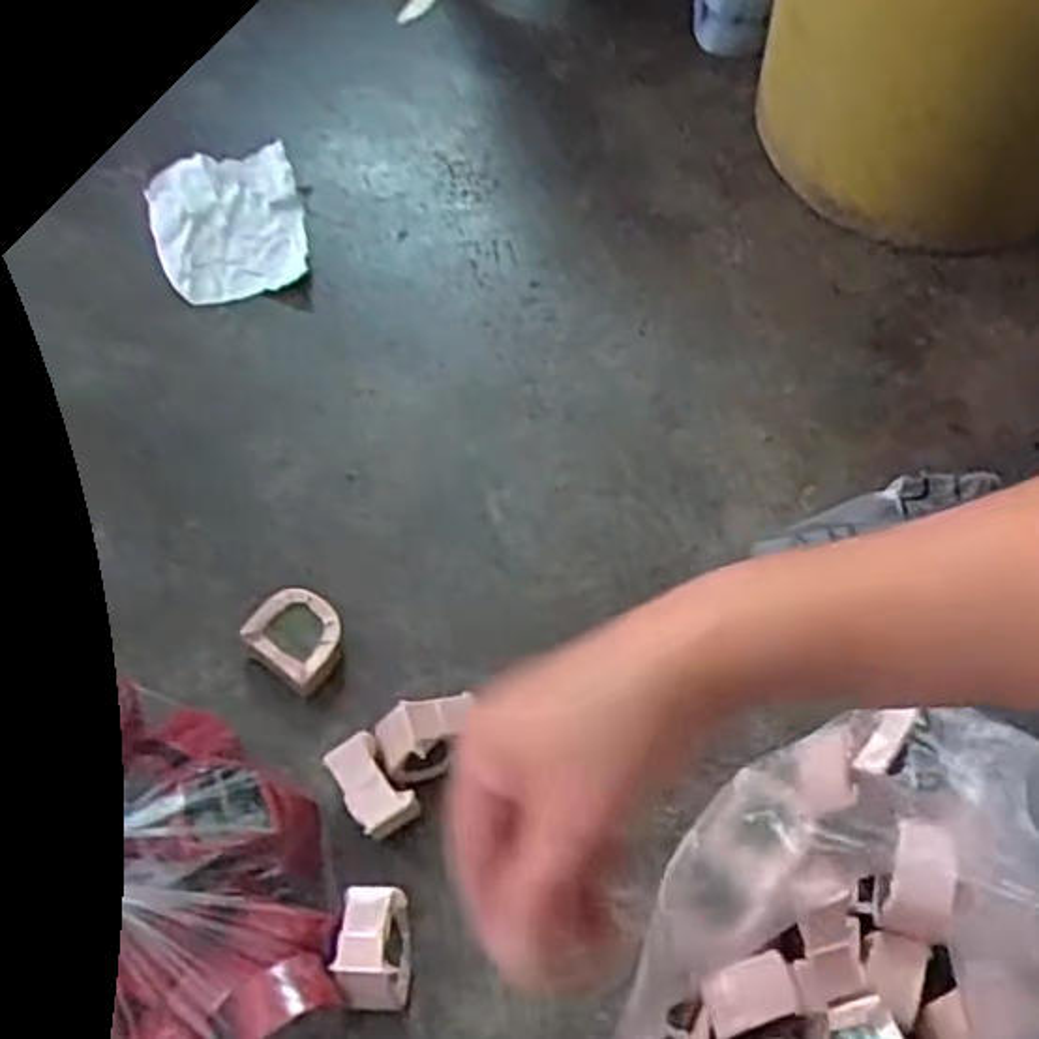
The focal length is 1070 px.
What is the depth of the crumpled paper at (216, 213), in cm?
69.6
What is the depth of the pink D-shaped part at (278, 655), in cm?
56.6
